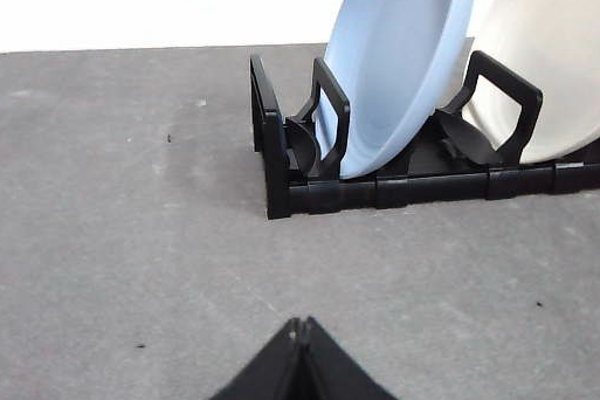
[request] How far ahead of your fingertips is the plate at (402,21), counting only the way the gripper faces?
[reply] Roughly 32.1 cm ahead of the tips.
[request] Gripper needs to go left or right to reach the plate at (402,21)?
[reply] Right, judging by the image.
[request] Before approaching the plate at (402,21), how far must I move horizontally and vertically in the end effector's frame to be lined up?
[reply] Shift 7.5 cm to the right and 7.6 cm up.
